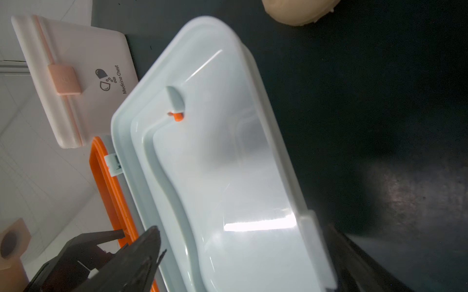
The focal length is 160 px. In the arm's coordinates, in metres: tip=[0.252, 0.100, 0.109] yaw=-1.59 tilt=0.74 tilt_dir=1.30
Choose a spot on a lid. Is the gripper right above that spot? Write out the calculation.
Lid: at (208, 164)
Going straight down, the gripper lands at: (259, 216)
Gap right in the picture ≈ -0.045 m
Gap up in the picture ≈ 0.023 m
Picture right, in the arm's axes = (cos(yaw), sin(yaw)) = (cos(-1.59), sin(-1.59)) = (-0.019, -1.000)
Picture up, in the arm's axes = (-sin(yaw), cos(yaw)) = (1.000, -0.019)
Move = gap right * picture right + gap up * picture up = -0.045 * (-0.019, -1.000) + 0.023 * (1.000, -0.019) = (0.024, 0.045) m
Goal = tip + move = (0.252, 0.100) + (0.024, 0.045) = (0.276, 0.145) m
Length of the move = sqrt(0.024^2 + 0.045^2) = 0.051 m
Lined up (within 0.02 m)? 0.051 >= 0.02, so no
